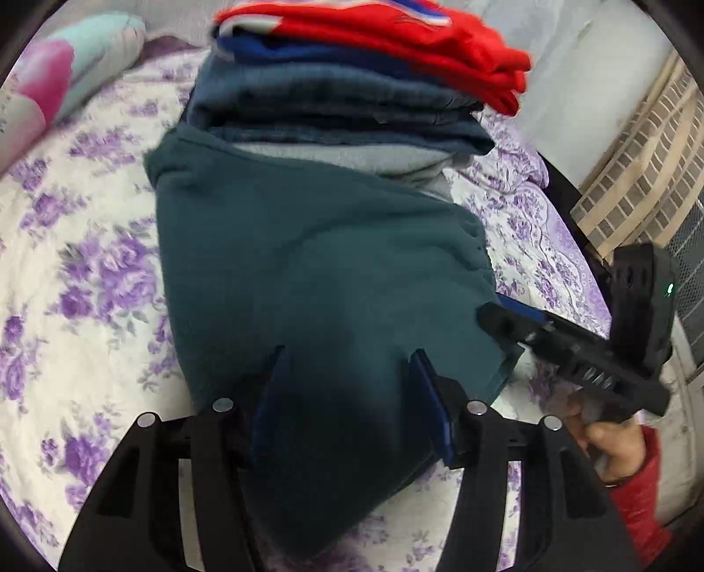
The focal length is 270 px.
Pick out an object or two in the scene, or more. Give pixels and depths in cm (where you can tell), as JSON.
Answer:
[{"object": "red garment", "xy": [440, 48]}, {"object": "folded teal pants", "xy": [317, 263], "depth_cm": 12.3}]

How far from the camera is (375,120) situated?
0.486 feet

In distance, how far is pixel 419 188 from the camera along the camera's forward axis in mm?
213

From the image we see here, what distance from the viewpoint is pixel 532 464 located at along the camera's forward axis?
0.172 feet

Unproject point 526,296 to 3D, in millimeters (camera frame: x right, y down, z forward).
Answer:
(209, 10, 270)

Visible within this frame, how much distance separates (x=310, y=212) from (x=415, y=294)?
2.75 inches

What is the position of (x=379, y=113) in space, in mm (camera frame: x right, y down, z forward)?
(19, -109, 143)

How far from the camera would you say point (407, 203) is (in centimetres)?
16.6

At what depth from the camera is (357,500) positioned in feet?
0.277

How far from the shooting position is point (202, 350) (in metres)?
0.091

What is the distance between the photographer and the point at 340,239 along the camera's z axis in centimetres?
13.5

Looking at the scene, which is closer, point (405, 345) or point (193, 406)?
point (193, 406)

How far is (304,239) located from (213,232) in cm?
4.2

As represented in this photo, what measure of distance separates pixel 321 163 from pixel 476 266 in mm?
129

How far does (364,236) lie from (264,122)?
8.7 centimetres

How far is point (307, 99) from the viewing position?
12.0 cm

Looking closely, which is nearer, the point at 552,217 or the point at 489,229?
the point at 489,229

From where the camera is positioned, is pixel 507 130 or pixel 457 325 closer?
pixel 457 325
